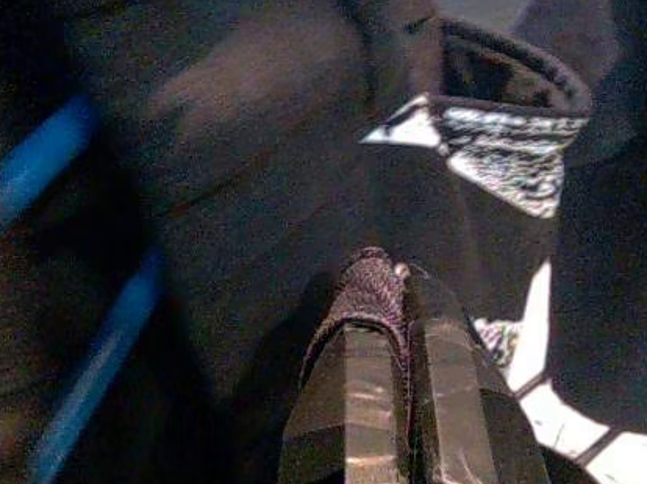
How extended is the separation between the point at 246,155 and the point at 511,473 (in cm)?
5.8

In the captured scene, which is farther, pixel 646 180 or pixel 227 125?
pixel 646 180

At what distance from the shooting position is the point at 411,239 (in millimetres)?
141

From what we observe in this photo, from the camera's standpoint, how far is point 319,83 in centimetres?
10.5

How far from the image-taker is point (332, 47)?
10.7cm

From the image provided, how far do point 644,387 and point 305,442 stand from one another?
1.992ft

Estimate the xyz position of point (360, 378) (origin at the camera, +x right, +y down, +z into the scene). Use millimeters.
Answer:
(4, 16, 76)

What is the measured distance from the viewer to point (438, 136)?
5.36 inches

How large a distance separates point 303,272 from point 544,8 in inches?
13.68

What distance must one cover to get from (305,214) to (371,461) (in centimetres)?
5.4

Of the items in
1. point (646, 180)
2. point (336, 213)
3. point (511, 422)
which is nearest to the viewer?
point (511, 422)

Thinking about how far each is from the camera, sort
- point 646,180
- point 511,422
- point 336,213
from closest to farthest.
1. point 511,422
2. point 336,213
3. point 646,180

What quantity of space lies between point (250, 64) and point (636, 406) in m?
0.63

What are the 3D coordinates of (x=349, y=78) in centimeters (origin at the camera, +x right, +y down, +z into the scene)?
(0.4, -2.9, 11.2)

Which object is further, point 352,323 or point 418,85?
point 418,85

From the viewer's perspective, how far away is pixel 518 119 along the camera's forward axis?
13.8cm

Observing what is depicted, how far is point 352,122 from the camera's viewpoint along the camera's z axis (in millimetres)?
117

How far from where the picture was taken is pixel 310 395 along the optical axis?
7.7 cm

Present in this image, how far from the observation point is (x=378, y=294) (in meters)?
0.09

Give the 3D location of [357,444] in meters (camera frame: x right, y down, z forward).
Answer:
(0.003, 0.021, 0.068)

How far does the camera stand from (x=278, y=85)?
98mm

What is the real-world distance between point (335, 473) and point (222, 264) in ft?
0.15
